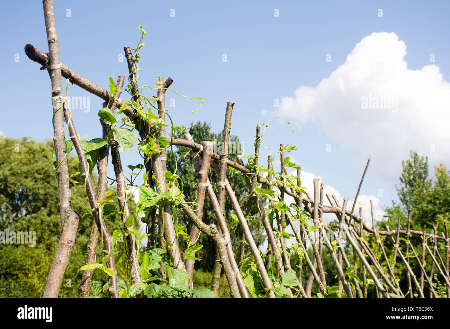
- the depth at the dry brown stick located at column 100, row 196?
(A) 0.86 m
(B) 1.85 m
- B
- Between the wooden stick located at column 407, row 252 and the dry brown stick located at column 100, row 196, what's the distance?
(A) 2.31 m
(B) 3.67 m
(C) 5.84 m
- B
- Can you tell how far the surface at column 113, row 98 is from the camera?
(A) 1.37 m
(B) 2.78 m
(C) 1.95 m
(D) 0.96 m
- C
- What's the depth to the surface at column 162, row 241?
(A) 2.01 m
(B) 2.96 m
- A
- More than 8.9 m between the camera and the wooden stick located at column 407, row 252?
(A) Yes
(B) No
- B
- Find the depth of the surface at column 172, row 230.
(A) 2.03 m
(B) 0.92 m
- A
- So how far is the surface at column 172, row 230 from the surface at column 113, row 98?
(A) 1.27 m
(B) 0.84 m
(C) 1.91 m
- B
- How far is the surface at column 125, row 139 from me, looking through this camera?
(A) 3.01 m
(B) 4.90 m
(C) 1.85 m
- C
